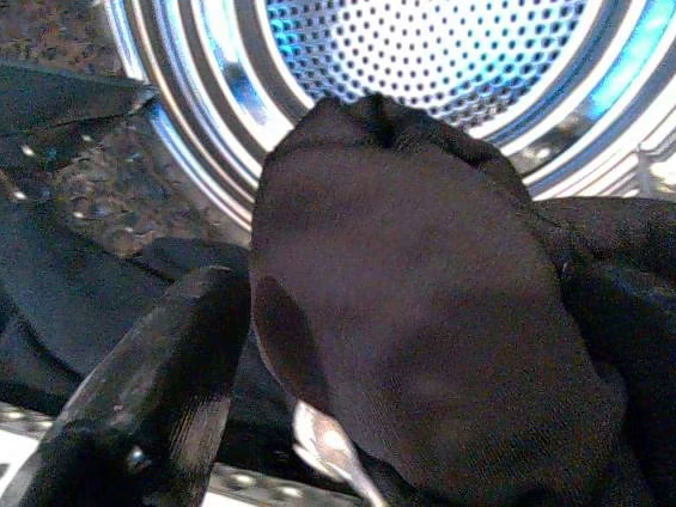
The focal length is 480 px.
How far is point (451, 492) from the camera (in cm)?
7.8
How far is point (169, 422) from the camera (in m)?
0.061
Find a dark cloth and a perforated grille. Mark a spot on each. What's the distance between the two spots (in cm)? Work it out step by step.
Dark cloth: pixel (421, 310), depth ≈ 8.4 cm
Perforated grille: pixel (458, 60), depth ≈ 49.2 cm
Difference across the image ≈ 25.9 cm
Depth difference = 49.2 - 8.4 = 40.8 cm
Total distance = √(difference across the image² + depth difference²) = √(25.9² + 40.8²) = 48.3 cm
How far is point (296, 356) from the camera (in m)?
0.105
